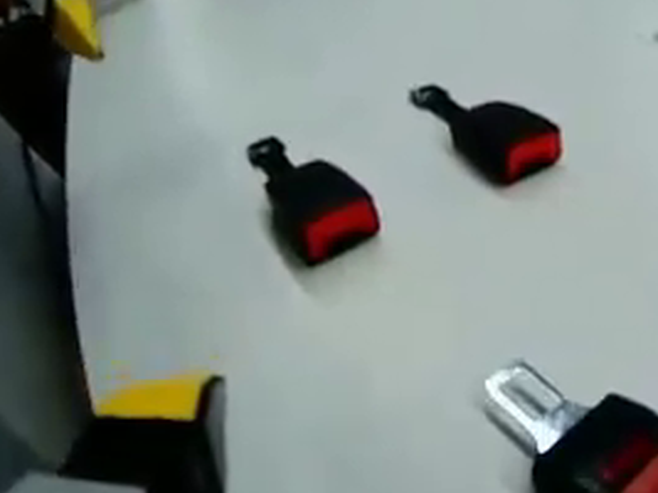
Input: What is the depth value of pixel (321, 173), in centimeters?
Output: Roughly 31.5 centimeters from the viewpoint.
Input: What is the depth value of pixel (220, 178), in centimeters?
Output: Roughly 38.6 centimeters from the viewpoint.
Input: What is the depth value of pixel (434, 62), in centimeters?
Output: Roughly 47.4 centimeters from the viewpoint.
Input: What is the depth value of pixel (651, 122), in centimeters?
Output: Roughly 33.0 centimeters from the viewpoint.
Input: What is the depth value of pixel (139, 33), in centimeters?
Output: Roughly 77.8 centimeters from the viewpoint.
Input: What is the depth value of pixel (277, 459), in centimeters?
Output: Roughly 21.3 centimeters from the viewpoint.
